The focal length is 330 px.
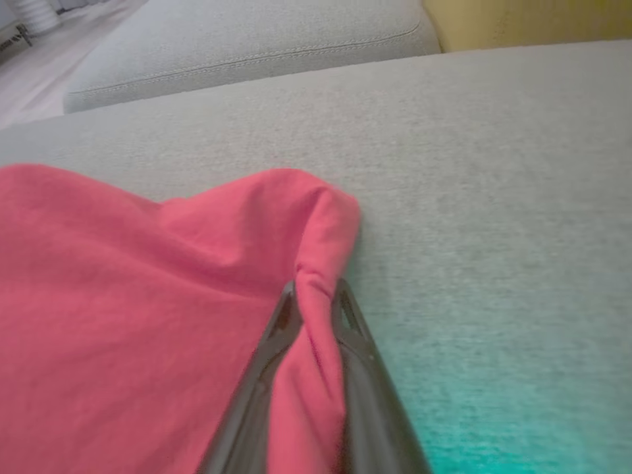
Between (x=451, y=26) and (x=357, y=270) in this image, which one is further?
(x=451, y=26)

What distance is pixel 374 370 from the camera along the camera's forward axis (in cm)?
6.5

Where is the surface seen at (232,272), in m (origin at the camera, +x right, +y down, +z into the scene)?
(-0.027, 0.012, 0.105)

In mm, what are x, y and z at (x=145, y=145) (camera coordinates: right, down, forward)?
(-104, -56, 200)

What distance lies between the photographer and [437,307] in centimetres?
9.9

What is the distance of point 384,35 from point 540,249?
15.74 inches

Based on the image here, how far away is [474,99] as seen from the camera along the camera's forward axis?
0.18 m

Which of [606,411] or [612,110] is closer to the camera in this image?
[606,411]

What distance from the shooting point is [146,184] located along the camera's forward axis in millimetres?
166

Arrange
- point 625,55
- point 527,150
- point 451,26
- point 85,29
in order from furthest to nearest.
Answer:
point 85,29 → point 451,26 → point 625,55 → point 527,150

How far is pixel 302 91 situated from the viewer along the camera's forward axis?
0.22m

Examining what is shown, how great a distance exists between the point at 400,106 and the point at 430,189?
0.07 metres

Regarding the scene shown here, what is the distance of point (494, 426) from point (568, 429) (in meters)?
0.02

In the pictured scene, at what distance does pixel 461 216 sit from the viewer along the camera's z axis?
12.3cm

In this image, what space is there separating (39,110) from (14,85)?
602mm

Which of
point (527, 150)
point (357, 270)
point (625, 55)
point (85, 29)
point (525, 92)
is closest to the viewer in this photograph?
point (357, 270)

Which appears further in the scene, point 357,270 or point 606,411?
point 357,270

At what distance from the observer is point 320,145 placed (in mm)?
167

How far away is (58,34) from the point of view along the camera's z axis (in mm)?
2406

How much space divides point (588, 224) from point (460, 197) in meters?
0.04

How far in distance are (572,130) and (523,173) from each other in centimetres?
4.5

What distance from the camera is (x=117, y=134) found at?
8.69 inches

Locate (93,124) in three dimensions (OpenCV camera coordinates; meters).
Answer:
(-0.168, -0.085, 0.246)
